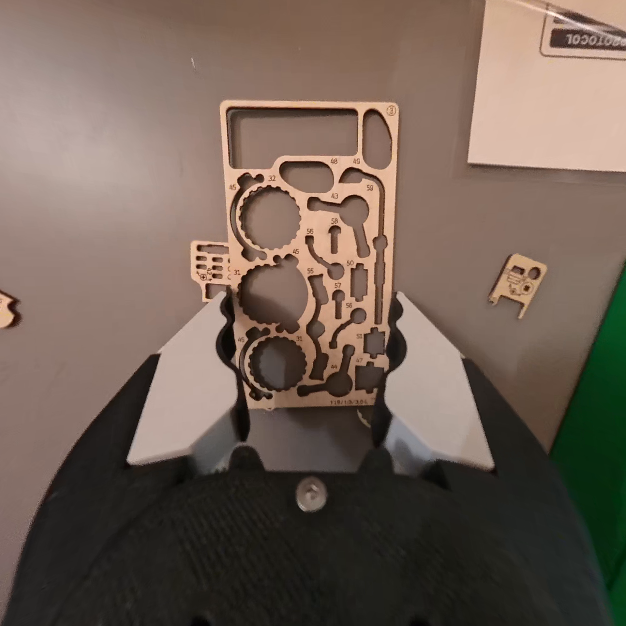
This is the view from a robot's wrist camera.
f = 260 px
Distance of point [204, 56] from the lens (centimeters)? 13.3 cm
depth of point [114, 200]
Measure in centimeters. 14.4 cm
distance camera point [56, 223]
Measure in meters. 0.146 m
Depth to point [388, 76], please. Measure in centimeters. 13.4 cm
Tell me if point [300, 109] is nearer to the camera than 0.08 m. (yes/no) no
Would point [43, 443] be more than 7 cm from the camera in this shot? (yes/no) yes
